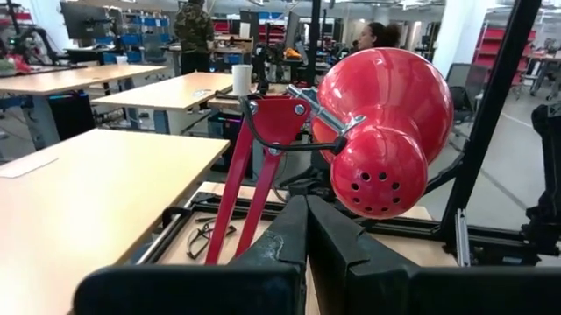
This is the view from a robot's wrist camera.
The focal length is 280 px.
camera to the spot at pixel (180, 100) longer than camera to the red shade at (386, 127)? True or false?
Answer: true
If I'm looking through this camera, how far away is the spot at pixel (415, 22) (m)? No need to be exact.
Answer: 4.79m
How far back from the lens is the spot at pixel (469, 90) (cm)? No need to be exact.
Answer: 382cm
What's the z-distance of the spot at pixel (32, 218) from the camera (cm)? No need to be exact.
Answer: 78cm
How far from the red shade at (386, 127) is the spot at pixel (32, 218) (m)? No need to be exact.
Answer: 0.99m
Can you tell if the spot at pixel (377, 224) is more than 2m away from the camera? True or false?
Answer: false
